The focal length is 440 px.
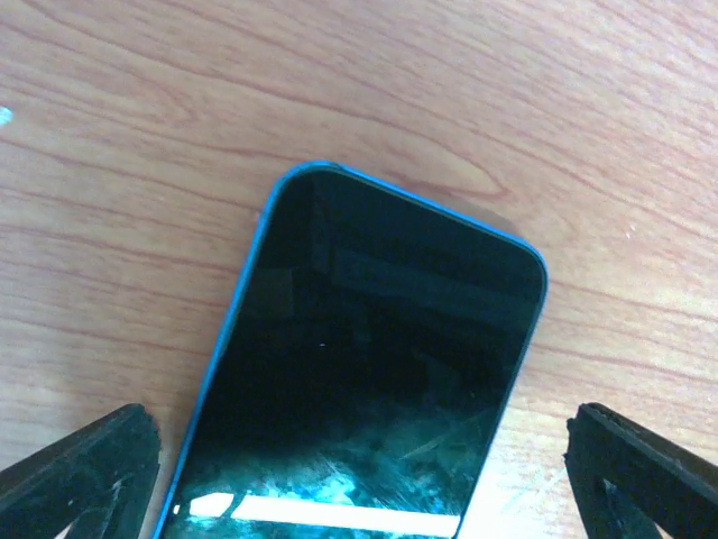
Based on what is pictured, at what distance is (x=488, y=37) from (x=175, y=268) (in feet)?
0.29

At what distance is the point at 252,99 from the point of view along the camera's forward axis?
9.4 cm

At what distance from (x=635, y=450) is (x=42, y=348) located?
0.11m

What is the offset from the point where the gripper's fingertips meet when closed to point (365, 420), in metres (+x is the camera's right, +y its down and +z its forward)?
(0.001, 0.000, 0.008)

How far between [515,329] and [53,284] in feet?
0.34

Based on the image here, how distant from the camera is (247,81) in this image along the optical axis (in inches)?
3.66

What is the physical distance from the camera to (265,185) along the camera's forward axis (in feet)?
0.32

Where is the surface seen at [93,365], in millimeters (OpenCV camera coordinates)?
(-56, 20, 93)

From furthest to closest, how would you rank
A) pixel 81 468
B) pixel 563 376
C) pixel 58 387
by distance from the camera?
1. pixel 563 376
2. pixel 58 387
3. pixel 81 468

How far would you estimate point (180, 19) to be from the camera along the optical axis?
8.9 centimetres

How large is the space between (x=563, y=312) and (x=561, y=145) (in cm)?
4.4

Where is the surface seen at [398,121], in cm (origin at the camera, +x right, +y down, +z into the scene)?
(1.0, -3.4, 10.1)

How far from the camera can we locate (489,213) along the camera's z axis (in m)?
0.11

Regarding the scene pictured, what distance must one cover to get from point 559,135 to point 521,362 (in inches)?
2.29

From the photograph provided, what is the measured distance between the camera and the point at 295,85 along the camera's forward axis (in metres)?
0.10

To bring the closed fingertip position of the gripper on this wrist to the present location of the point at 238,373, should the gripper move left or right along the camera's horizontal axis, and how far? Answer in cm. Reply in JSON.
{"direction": "left", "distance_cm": 2.7}

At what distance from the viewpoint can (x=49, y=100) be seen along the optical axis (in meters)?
0.09

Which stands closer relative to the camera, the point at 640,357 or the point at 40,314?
the point at 40,314

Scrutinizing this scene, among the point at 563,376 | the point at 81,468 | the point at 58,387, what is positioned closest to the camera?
the point at 81,468

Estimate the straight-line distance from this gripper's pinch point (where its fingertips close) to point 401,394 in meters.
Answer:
0.01

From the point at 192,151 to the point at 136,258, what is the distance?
26mm

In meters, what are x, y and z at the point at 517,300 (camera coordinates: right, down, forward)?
(0.040, 0.007, 0.107)

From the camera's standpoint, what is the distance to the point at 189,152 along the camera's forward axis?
0.303 ft

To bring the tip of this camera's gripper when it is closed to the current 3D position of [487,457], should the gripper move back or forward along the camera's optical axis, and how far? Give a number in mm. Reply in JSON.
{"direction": "forward", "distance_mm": 23}

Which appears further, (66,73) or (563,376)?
(563,376)

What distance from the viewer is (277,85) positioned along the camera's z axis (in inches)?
3.72
